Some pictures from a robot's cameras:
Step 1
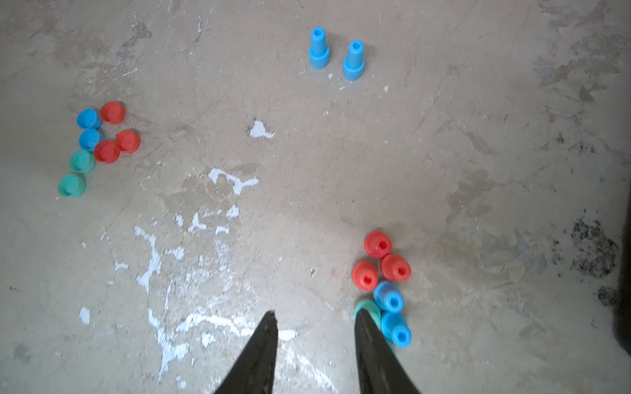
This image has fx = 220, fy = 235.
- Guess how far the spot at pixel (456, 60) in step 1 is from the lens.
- about 0.279 m
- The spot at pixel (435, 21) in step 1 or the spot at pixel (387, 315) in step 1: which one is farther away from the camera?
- the spot at pixel (435, 21) in step 1
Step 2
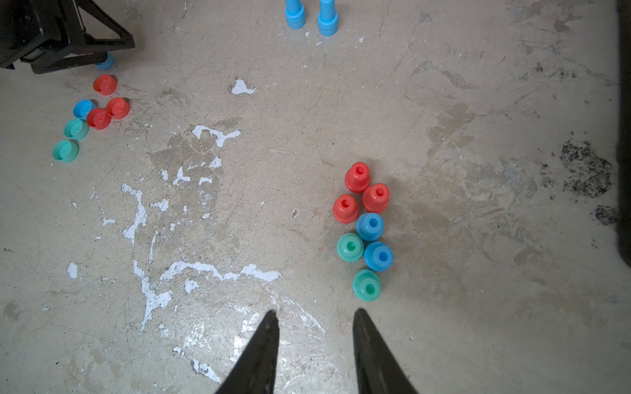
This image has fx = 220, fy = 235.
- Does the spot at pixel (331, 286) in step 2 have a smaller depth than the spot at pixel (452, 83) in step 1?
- yes
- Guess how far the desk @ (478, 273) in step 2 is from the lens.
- about 0.210 m
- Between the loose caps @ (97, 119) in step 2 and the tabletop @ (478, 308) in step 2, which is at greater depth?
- the loose caps
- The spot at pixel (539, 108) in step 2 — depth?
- about 0.242 m
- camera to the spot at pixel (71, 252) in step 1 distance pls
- about 0.257 m
